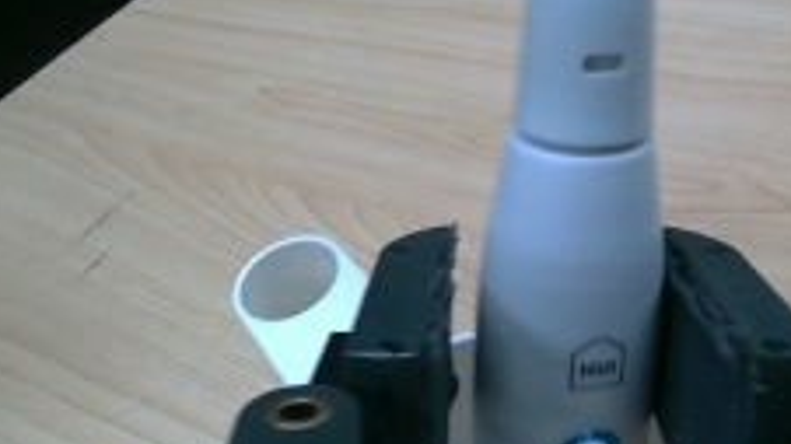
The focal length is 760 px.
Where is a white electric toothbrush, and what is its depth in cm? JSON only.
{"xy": [575, 249], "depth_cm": 8.2}
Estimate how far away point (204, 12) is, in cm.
44.5
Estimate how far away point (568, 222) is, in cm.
8.2
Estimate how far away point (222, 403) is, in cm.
24.9
